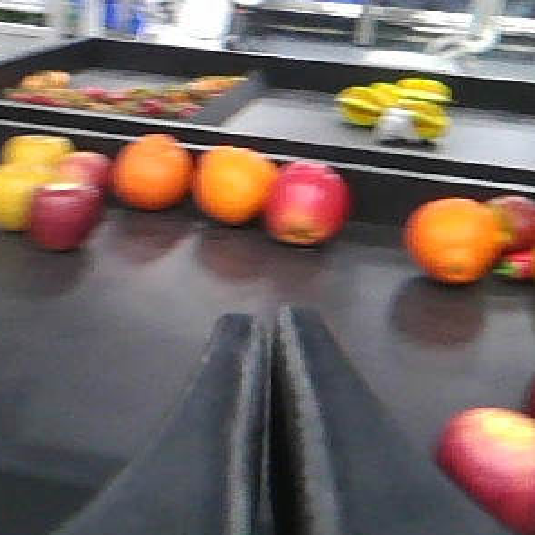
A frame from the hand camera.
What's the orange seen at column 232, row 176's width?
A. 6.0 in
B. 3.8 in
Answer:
B
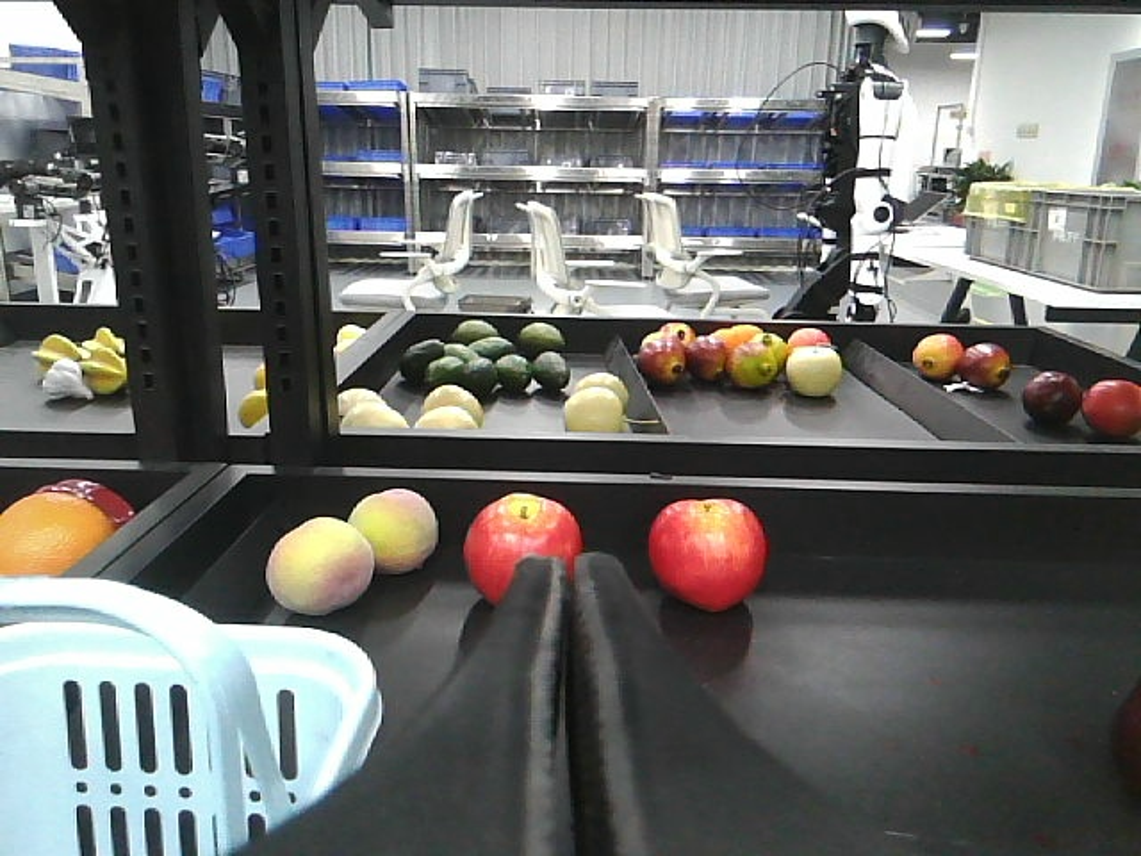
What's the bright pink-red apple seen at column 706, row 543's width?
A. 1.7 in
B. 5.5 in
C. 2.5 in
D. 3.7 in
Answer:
D
